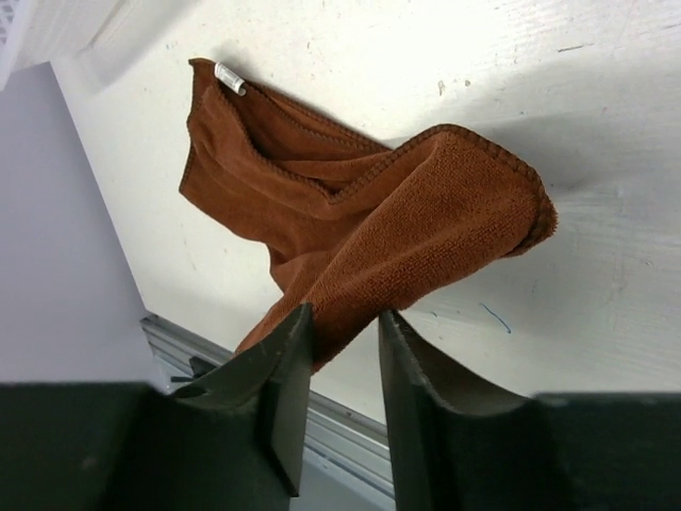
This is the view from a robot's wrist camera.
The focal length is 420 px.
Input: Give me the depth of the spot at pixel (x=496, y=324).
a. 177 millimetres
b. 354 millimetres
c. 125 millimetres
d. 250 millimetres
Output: d
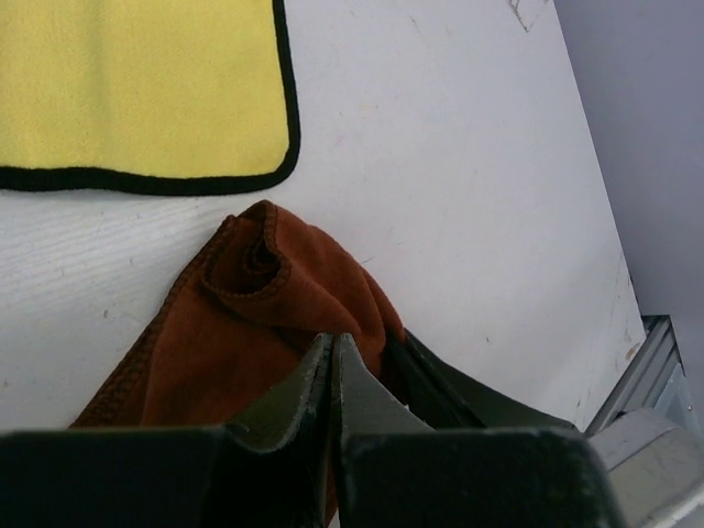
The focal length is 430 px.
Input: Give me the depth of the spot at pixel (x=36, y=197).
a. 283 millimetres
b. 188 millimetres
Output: b
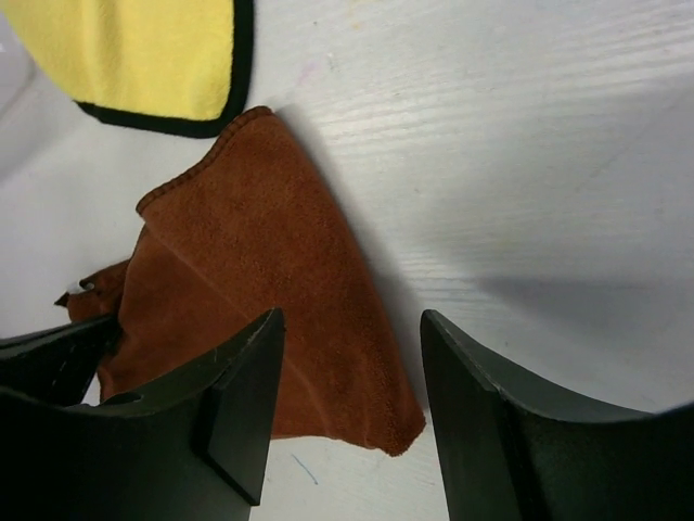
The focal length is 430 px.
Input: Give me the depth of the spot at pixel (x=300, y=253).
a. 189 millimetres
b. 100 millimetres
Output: a
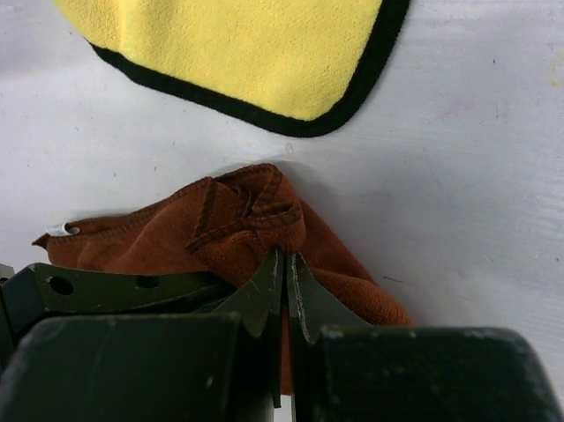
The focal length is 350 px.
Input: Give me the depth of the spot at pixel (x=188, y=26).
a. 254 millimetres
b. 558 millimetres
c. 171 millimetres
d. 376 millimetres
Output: c
